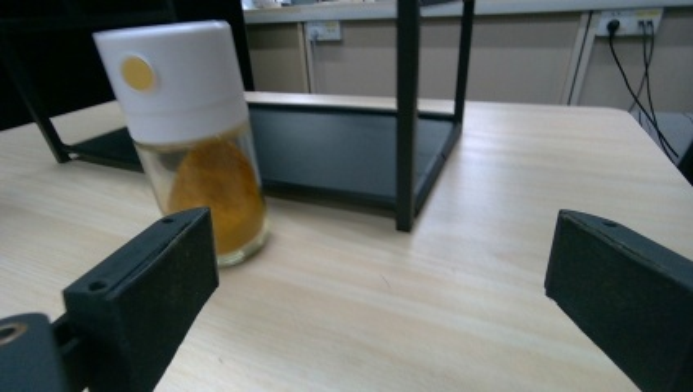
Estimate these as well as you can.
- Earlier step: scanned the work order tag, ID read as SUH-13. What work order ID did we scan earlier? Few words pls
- Work order SUH-13
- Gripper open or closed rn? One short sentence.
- The gripper is open.
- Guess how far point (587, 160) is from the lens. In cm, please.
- 36.9 cm.
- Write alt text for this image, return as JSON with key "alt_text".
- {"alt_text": "Wrist camera view of a spice jar with orange-brown powder beside a black metal rack on a light wood table, with dark gripper fingers in the foreground"}
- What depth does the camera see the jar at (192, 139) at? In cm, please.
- 21.1 cm.
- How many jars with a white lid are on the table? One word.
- One
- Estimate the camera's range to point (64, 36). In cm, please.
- 104.6 cm.
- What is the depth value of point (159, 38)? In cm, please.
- 18.2 cm.
